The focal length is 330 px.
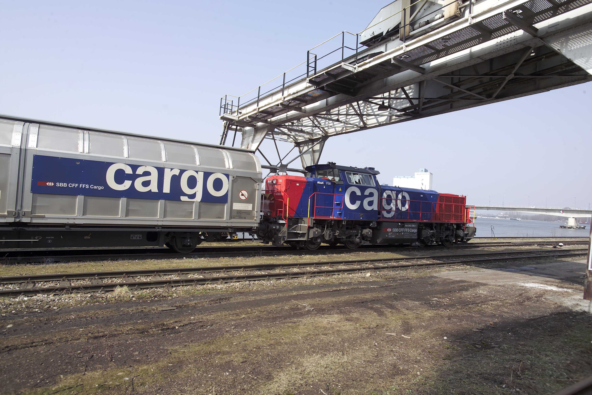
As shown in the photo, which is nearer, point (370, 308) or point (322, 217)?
point (370, 308)

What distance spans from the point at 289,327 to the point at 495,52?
8.48 meters

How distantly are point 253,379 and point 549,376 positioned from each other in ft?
12.6

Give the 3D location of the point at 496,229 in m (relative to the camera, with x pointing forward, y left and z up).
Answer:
(67.75, -41.33, -6.59)

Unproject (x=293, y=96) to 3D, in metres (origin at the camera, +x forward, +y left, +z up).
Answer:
(14.07, 0.10, 4.34)

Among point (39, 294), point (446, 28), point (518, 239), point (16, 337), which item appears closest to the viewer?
point (16, 337)

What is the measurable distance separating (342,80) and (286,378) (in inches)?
408

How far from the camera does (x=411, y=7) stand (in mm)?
11227

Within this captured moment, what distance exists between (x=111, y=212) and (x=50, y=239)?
1744 mm

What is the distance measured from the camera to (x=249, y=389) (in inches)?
145

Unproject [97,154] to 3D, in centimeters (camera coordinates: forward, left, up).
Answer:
(994, 602, 129)

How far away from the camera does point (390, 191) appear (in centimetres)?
1641

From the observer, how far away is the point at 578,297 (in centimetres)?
860

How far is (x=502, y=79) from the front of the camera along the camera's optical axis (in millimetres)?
10633

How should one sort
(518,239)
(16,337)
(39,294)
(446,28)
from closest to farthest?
(16,337), (39,294), (446,28), (518,239)

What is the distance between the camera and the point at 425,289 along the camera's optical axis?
8859 millimetres

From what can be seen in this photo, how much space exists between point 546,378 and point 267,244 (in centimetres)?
1338

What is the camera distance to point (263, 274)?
910 cm

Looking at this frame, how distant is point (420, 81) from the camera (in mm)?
11273

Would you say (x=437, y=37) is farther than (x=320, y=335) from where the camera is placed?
Yes

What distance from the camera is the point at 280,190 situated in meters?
13.7

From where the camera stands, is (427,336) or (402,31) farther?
(402,31)

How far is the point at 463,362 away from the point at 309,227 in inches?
372
